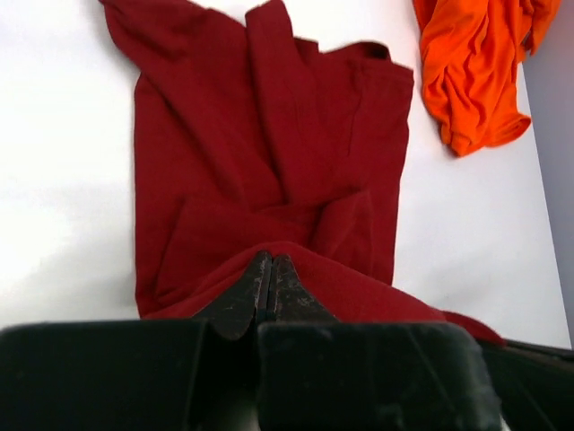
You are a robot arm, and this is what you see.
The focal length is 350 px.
The point at x=124, y=155 or the point at x=456, y=236: which one is nearer the camera?
Answer: the point at x=124, y=155
Range to the point at x=160, y=237?
Answer: 244 mm
Which is at a greater distance from the camera, the point at x=134, y=20 or the point at x=395, y=168?
Answer: the point at x=395, y=168
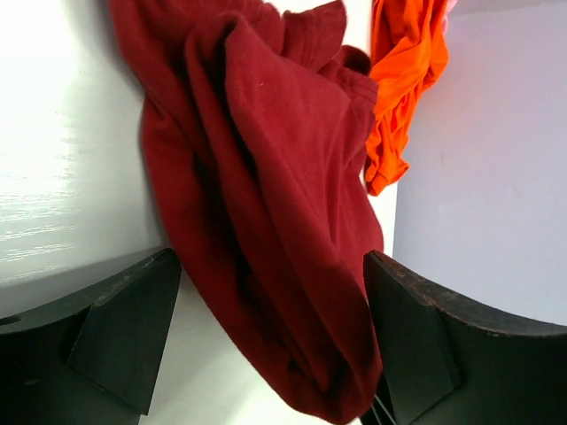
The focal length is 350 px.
The point at x=532, y=31 or the point at x=191, y=32: which one is nearer the camera?
Answer: the point at x=191, y=32
Range to the point at x=107, y=222?
Answer: 123 mm
Which is at a greater distance from the camera, the point at x=461, y=246 or the point at x=143, y=64?
Answer: the point at x=461, y=246
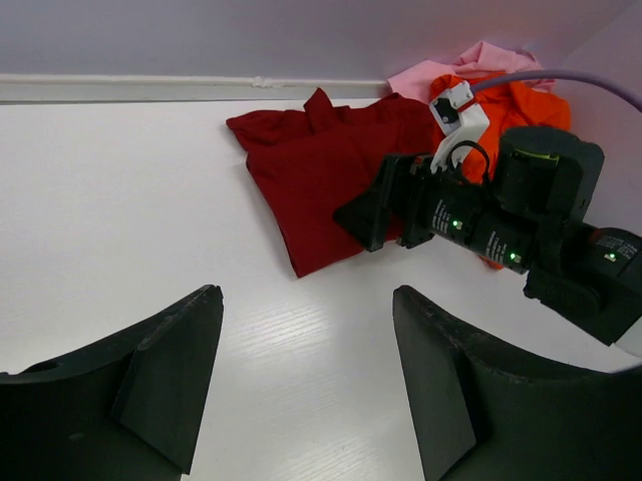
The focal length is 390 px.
The point at x=133, y=353 or the point at x=362, y=374: which one is nearer the camera?
Answer: the point at x=133, y=353
Range to the point at x=388, y=353?
Answer: 461 mm
Which is at a greater distance from the camera, the point at x=387, y=86 or the point at x=109, y=312?
Answer: the point at x=387, y=86
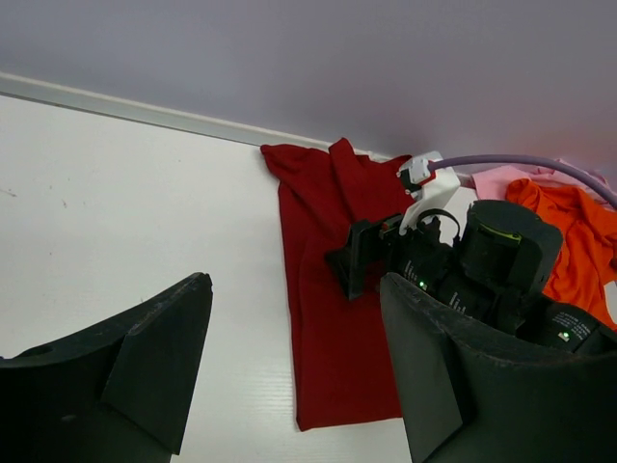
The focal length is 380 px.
The point at x=531, y=406 or the point at x=595, y=123: which one is nearer the camera?
Answer: the point at x=531, y=406
Range to the point at x=318, y=225?
Answer: 516 mm
Which is at a greater distance from the camera, the point at x=40, y=299 or the point at x=590, y=324?
Answer: the point at x=40, y=299
